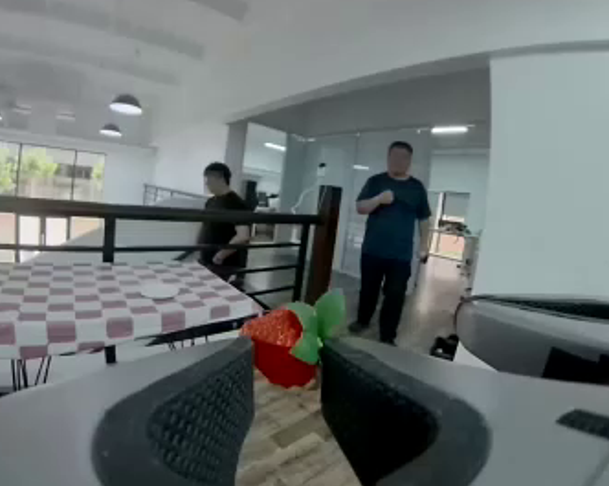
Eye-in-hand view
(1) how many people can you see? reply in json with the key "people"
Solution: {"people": 2}
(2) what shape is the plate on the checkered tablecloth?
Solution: round and flat
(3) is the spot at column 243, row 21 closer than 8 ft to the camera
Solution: no
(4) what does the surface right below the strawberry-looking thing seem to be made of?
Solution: it looks like wood, or something with a wood-grain finish.
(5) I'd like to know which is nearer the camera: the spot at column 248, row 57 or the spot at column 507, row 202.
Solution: the spot at column 507, row 202
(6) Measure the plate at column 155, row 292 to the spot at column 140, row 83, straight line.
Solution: approx. 19.4 ft
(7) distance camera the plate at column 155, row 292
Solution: approx. 3.2 ft
